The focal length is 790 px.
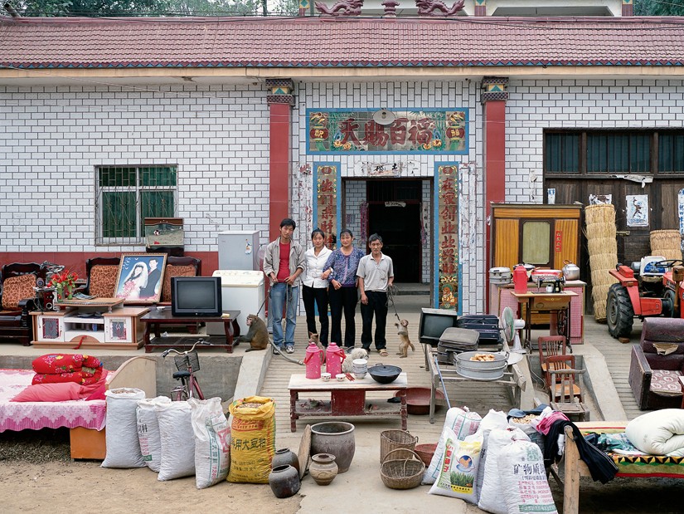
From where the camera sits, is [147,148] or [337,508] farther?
[147,148]

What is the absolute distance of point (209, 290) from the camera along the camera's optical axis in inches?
442

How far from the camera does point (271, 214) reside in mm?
13078

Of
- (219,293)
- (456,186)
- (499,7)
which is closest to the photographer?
(219,293)

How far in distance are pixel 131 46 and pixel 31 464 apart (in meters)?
7.58

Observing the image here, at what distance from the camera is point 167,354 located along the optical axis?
10.7 m

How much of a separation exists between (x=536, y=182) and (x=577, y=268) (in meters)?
2.28

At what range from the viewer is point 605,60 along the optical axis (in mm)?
12528

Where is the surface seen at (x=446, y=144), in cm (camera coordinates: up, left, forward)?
(188, -176, 1328)

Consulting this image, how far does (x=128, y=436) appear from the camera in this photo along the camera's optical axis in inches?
324

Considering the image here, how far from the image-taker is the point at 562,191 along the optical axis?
1344cm

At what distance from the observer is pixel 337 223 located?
44.0 ft

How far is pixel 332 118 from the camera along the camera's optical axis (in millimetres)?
13357

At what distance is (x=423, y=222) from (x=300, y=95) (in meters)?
4.65

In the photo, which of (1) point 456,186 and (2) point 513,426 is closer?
(2) point 513,426

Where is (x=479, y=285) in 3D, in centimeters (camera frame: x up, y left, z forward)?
(-48, -233, 1336)

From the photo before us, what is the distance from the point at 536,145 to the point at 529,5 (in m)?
8.67

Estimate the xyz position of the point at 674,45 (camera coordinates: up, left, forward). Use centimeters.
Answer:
(355, -558, 1312)

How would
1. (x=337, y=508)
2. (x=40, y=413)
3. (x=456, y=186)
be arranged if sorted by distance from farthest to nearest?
(x=456, y=186) > (x=40, y=413) > (x=337, y=508)

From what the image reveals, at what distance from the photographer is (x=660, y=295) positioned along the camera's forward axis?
11.9 m

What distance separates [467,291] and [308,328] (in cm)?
330

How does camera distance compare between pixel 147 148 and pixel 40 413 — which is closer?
pixel 40 413

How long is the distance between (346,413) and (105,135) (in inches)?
281
